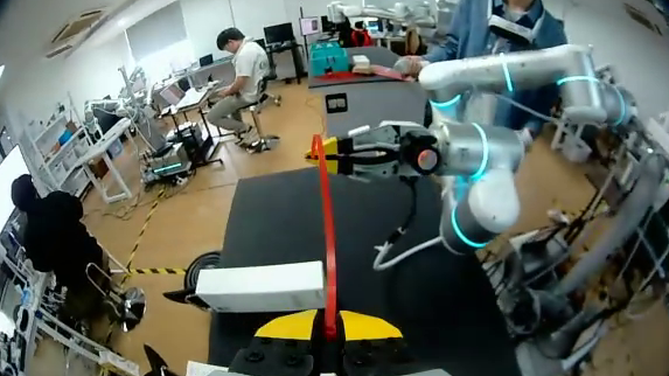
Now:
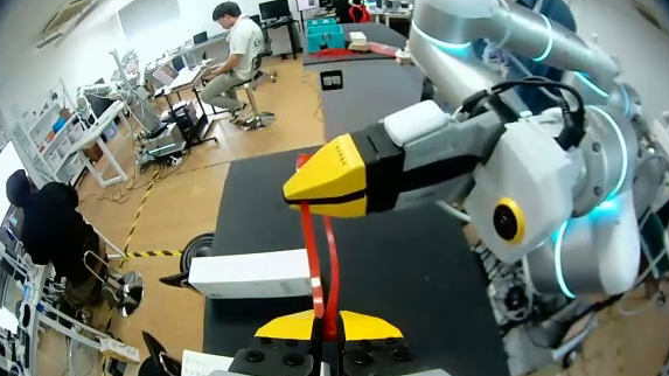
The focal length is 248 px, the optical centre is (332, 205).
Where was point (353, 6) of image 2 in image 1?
[355, 30]
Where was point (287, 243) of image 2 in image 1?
[296, 256]
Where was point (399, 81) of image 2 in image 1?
[403, 102]
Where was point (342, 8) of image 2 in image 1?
[345, 32]
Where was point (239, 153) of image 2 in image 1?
[245, 174]
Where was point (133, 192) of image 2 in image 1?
[138, 209]
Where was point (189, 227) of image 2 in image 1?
[193, 246]
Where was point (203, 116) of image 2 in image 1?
[209, 137]
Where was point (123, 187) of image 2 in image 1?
[127, 204]
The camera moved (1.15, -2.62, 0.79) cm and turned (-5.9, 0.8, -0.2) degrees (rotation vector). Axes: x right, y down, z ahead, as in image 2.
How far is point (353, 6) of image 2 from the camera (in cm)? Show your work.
Same point in image 1: (355, 30)
Lens distortion: too large to triangulate
Depth ≈ 288.1 cm
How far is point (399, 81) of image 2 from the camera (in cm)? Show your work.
Same point in image 1: (403, 102)
Lens distortion: too large to triangulate
Depth ≈ 162.7 cm
